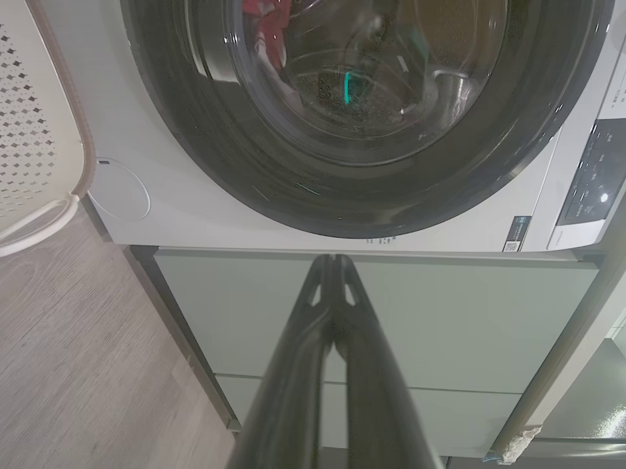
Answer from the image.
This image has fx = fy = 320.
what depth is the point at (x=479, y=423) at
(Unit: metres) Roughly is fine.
0.85 m
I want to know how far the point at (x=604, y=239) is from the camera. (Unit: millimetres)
490 mm
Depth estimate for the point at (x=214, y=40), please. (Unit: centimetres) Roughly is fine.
39 cm
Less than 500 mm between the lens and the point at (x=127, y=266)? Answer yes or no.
no
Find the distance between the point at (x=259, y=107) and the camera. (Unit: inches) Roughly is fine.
17 in
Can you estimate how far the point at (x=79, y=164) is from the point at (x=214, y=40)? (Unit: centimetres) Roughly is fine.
23 cm
